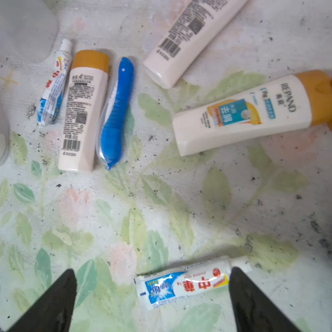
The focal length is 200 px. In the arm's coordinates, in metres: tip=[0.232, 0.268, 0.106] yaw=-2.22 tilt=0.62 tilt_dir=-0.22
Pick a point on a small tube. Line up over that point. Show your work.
Small tube: at (182, 284)
Going straight down, the gripper lands at: (181, 232)
Offset right in the picture ≈ 0.003 m
Offset up in the picture ≈ -0.038 m
Picture right, in the arm's axes = (cos(yaw), sin(yaw)) = (cos(-2.22), sin(-2.22)) = (-0.605, -0.797)
Picture up, in the arm's axes = (-sin(yaw), cos(yaw)) = (0.797, -0.605)
Move = offset right · picture right + offset up · picture up = 0.003 · (-0.605, -0.797) + (-0.038) · (0.797, -0.605) = (-0.032, 0.021) m
Goal = tip + move = (0.232, 0.268) + (-0.032, 0.021) = (0.200, 0.289) m
Distance to move = √((-0.032)² + 0.021²) = 0.038 m
Already lined up (within 0.02 m)? 0.038 ≥ 0.02, so no
